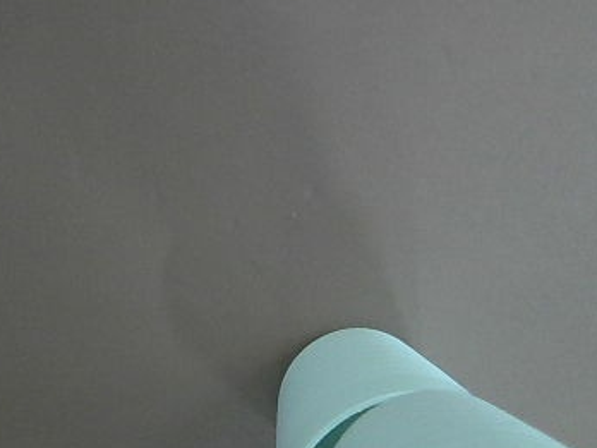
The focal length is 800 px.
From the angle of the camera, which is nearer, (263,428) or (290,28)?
(290,28)

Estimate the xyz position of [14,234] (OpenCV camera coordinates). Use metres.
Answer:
(-0.099, 0.004, 0.274)

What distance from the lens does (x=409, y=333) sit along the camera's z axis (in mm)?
300

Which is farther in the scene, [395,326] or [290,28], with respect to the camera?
[395,326]

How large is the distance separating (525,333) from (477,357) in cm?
2.0

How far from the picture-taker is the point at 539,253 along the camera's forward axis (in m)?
0.300

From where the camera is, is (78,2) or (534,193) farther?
(534,193)

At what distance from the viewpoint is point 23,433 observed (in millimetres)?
289

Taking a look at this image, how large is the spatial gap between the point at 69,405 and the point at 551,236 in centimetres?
18.8

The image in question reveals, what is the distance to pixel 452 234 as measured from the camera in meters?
0.294

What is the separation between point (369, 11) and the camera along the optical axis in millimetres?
274

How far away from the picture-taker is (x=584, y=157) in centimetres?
29.5

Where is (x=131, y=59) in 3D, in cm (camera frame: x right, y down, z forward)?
(-5.7, -5.6, 26.7)

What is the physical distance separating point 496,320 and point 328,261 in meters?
0.069

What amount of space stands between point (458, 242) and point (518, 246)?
0.075ft

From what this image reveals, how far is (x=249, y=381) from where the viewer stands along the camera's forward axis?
11.66 inches

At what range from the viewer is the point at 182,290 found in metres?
0.286

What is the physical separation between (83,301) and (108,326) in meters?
0.013

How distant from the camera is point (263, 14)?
0.269m

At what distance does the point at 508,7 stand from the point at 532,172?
6.0 centimetres

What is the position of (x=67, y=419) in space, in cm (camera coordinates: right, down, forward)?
(-8.4, 7.1, 29.0)
